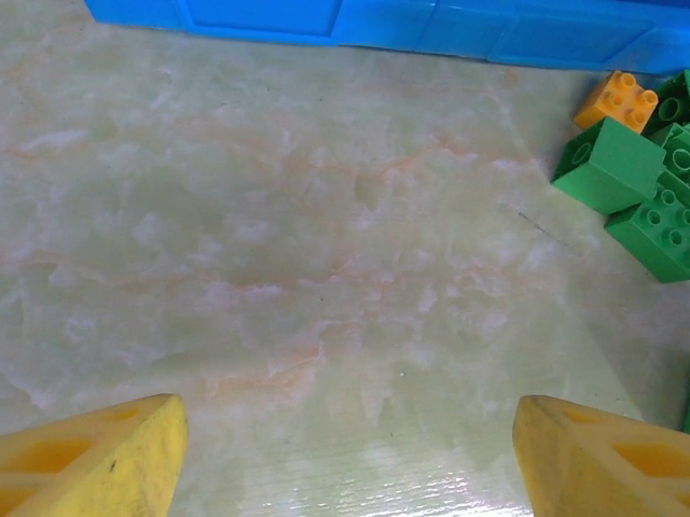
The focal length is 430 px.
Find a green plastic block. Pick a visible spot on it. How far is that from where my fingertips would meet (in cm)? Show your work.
Where the fingertips would meet: at (349, 390), depth ≈ 9.5 cm
Green plastic block: at (609, 167), depth ≈ 21.6 cm
Ahead = object depth - fingertip depth = 21.6 - 9.5 = 12.1 cm
Right of the fingertips ≈ 13.5 cm
Down from the fingertips ≈ -7.6 cm
Total distance = sqrt(ahead^2 + right^2 + down^2) = sqrt(12.1^2 + 13.5^2 + (-7.6)^2) = 19.7 cm
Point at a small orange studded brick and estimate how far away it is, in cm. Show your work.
Position in the image: (619, 99)
Edge pixels: (591, 91), (644, 126)
Span in pixels = sqrt((644 - 591)^2 + (126 - 91)^2) = 64 px
Actual span ≈ 3.7 cm
Distance = focal length * actual span / span in pixels = 430 * 3.7 / 64 = 24.9 cm
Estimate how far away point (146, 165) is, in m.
0.21
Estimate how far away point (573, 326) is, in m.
0.23
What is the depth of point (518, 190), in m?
0.24
